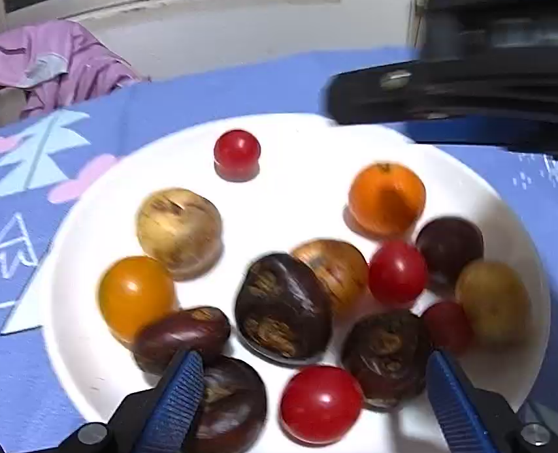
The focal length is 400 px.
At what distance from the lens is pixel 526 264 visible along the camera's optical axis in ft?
0.599

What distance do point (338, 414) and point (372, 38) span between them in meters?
1.436

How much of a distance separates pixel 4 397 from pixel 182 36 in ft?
3.919

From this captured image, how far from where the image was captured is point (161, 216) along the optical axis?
0.633 feet

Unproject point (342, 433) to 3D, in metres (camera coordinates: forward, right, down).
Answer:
(0.131, 0.022, 0.075)

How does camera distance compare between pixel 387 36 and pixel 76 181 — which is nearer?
pixel 76 181

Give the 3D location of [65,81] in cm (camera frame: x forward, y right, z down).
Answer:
(78.2, -48.9, -33.5)

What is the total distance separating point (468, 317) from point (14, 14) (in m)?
1.464

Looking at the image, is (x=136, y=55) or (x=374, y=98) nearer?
(x=374, y=98)

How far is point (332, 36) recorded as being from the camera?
1.268 meters

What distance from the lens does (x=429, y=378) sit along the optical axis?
10.8 cm

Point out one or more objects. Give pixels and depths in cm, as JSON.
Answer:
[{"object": "red tomato", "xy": [321, 404], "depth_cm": 13.0}, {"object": "white plate", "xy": [412, 450], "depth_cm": 12.9}]

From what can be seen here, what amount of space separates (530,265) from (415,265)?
68 millimetres

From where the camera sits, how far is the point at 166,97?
0.389m

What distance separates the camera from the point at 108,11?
1046mm

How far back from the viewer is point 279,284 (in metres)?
0.155

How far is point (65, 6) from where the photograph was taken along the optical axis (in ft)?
3.383
